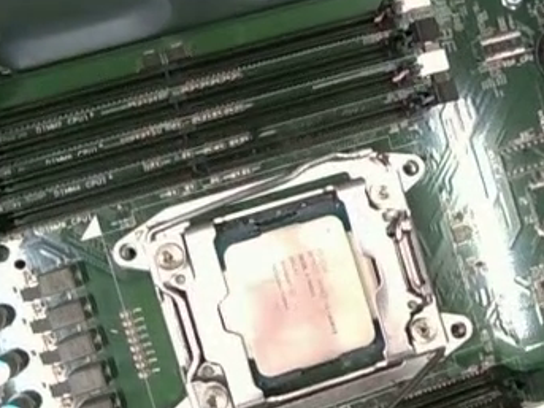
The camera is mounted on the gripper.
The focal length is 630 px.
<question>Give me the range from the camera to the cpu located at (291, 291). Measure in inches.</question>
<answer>Approximately 7.7 in</answer>
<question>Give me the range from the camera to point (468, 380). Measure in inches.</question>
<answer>Approximately 7.9 in</answer>
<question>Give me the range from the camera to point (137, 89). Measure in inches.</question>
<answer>Approximately 7.9 in</answer>
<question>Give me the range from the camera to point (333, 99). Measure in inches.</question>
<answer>Approximately 8.0 in</answer>
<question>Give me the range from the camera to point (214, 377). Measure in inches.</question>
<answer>Approximately 7.8 in</answer>
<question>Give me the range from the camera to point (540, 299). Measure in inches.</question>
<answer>Approximately 8.1 in</answer>
